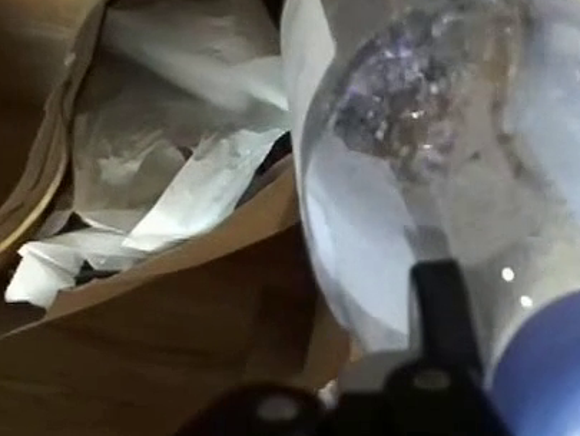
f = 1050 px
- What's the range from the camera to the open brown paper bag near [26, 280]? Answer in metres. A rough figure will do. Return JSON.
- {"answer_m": 0.69}
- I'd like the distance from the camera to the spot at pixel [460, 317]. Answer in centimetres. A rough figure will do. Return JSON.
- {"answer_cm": 15}
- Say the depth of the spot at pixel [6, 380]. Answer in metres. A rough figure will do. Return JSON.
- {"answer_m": 1.10}
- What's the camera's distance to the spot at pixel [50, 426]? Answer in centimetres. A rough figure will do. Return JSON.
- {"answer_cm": 110}
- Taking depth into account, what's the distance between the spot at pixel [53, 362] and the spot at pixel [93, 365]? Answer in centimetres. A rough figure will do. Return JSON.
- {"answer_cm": 4}
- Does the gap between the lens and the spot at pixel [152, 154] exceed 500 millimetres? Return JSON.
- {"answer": true}
